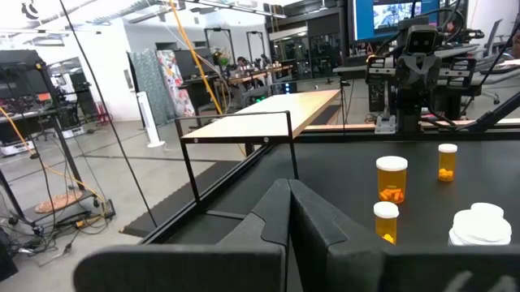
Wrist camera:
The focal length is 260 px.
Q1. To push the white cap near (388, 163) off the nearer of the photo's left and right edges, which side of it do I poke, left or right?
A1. left

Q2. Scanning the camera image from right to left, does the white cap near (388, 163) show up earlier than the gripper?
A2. yes

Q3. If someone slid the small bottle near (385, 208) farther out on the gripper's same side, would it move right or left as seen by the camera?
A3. right

